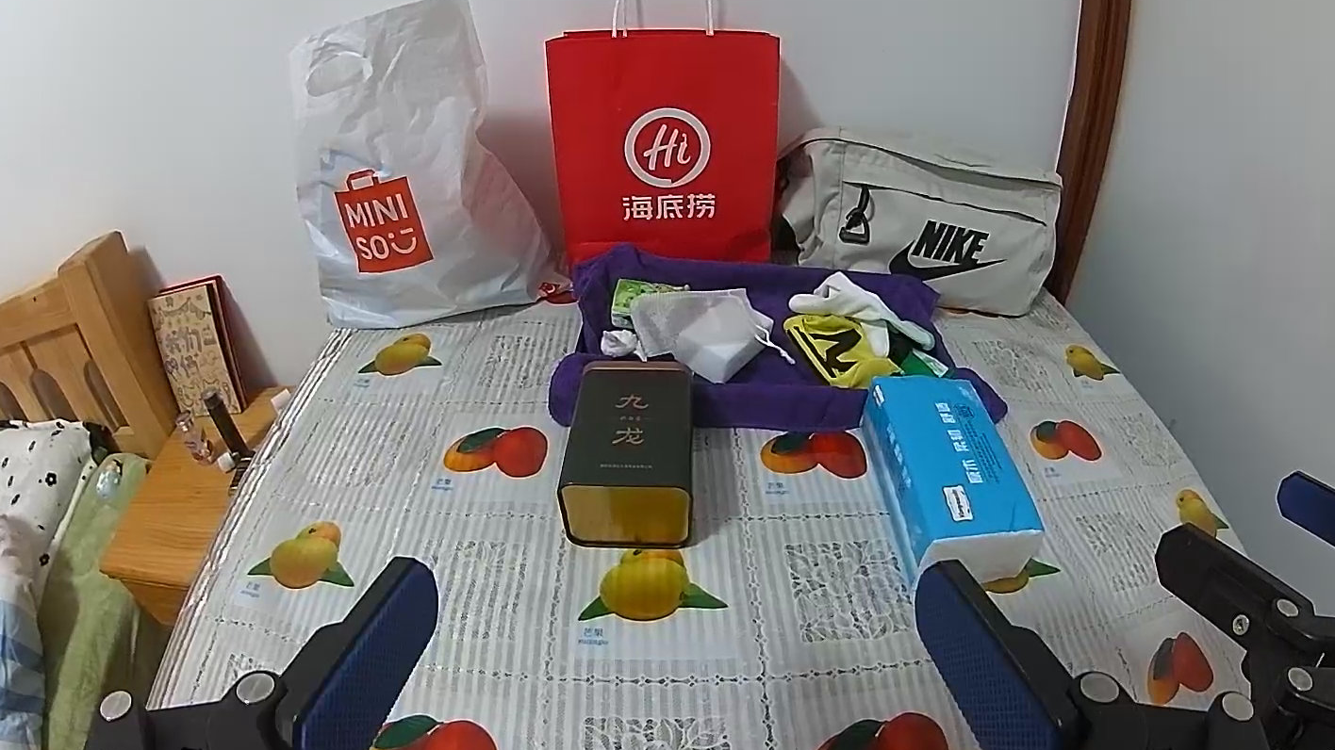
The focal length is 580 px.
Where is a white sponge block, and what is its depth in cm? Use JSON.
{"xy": [722, 353], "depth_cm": 46.6}
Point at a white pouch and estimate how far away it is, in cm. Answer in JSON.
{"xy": [687, 316], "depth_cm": 49.6}
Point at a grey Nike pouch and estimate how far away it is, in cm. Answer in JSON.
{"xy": [923, 226], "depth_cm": 56.5}
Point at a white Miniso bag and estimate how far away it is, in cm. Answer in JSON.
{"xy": [404, 188], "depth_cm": 44.6}
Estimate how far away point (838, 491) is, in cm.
41.1
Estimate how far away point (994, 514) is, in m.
0.32
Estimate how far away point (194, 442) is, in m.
0.61
